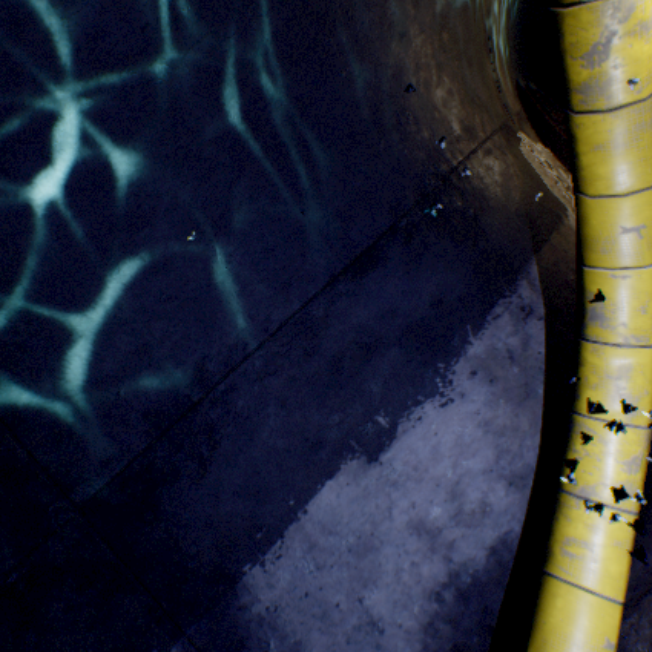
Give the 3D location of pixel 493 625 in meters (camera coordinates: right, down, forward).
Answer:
(1.04, 1.89, 3.39)

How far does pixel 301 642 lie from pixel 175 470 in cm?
128

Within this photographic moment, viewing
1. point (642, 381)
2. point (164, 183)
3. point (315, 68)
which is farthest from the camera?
point (642, 381)

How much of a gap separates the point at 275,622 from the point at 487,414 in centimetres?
186

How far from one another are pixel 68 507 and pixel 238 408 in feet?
3.64

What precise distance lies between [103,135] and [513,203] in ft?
10.0

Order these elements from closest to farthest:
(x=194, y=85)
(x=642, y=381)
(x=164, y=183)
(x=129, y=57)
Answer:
1. (x=129, y=57)
2. (x=194, y=85)
3. (x=164, y=183)
4. (x=642, y=381)

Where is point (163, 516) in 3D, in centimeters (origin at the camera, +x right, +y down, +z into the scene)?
(-98, 113, 292)

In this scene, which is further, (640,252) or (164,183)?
(640,252)

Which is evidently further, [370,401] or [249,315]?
[370,401]

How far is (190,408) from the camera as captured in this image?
298cm

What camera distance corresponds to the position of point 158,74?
7.40 ft

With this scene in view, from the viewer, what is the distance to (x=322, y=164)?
3.05 metres

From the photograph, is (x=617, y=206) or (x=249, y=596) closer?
(x=617, y=206)

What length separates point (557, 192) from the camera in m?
4.86

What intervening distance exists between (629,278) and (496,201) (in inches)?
49.0

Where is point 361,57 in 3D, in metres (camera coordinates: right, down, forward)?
(0.21, -1.67, 2.99)

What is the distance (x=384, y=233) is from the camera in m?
3.34

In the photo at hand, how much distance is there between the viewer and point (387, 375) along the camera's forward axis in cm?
335

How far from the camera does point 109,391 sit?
275cm

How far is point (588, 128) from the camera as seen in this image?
254 cm

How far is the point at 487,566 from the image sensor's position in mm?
3418

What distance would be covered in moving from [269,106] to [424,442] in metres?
2.33
